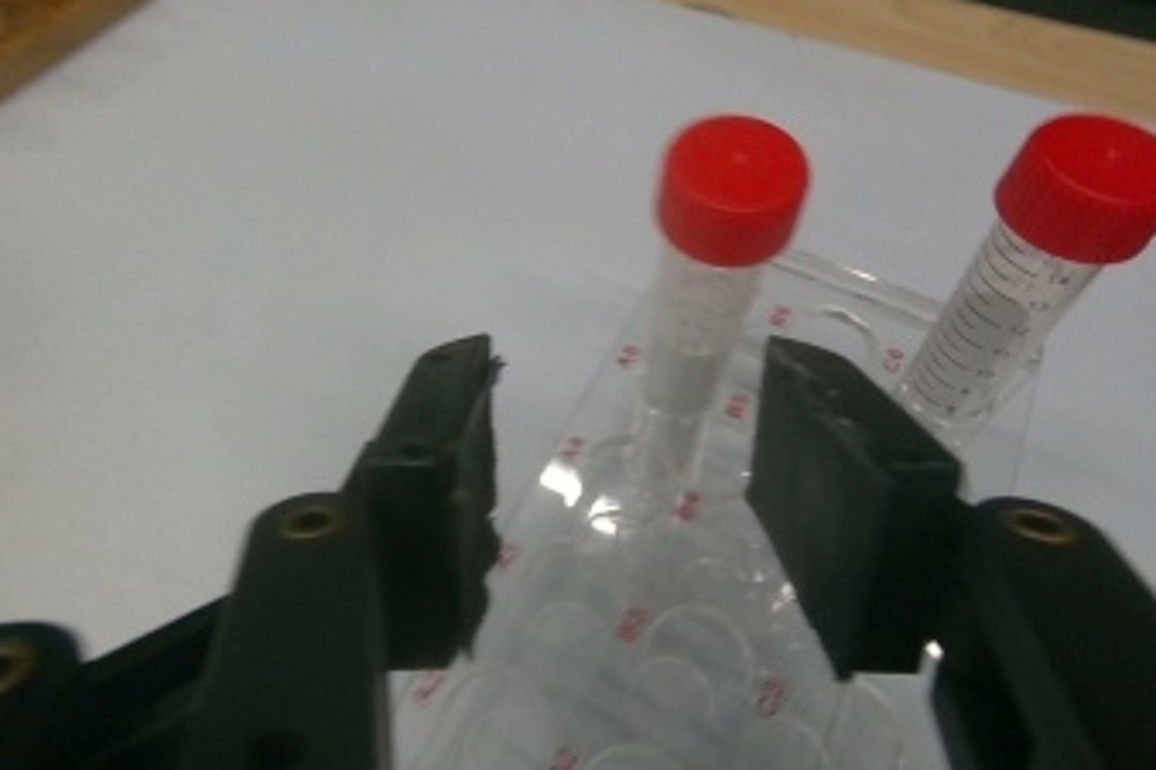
**Question:** Looking at the picture, what's the actual width of the red cap at (1096, 179)?
A) 1.3in B) 0.8in
**Answer:** B

